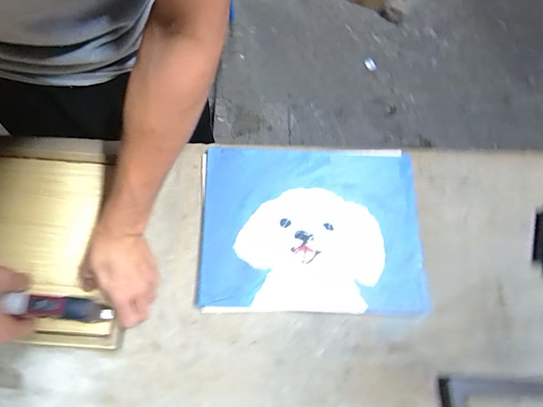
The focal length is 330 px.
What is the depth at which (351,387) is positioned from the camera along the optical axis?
443 millimetres

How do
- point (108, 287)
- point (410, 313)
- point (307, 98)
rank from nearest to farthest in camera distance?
1. point (108, 287)
2. point (410, 313)
3. point (307, 98)

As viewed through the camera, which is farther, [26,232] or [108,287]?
[26,232]

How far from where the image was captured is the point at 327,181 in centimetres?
50.7

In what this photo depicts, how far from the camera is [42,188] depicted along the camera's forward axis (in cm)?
42.7

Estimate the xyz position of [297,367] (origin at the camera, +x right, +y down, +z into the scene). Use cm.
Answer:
(3.1, 21.1, 43.8)

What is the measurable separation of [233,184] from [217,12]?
272 millimetres

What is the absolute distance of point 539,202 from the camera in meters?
0.523

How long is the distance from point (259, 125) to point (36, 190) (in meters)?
1.021

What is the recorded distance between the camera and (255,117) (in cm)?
137.1

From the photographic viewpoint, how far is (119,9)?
318mm

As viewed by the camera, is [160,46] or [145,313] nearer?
[160,46]

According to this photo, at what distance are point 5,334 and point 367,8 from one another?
175.7cm

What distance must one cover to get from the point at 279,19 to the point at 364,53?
1.396ft

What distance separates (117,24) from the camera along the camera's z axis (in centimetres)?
33.2

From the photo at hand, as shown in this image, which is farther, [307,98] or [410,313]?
[307,98]

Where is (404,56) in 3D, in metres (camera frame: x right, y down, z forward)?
(0.575, -0.647, 1.546)

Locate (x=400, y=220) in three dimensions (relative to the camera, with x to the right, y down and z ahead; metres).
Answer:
(0.178, 0.024, 0.495)

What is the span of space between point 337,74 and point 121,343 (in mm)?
1413

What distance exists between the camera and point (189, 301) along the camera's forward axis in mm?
439

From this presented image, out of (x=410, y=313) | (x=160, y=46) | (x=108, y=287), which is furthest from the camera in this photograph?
(x=410, y=313)

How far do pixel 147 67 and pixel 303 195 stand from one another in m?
0.292

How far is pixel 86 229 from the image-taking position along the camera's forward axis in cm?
42.8
